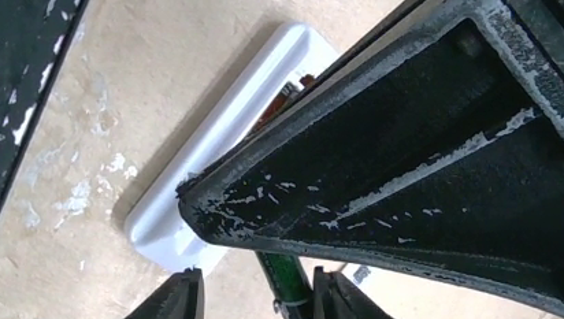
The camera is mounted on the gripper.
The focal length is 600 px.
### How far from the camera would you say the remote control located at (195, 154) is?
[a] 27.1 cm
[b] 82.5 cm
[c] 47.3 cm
a

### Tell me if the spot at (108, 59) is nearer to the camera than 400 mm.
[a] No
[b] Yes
b

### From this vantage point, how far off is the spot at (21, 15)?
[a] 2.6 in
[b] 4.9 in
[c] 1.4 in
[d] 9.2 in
d

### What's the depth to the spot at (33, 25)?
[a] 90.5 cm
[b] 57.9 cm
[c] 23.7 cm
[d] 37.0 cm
c

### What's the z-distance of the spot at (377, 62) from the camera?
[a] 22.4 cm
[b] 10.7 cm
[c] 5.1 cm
b

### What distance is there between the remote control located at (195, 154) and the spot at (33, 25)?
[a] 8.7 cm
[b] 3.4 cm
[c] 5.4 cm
a

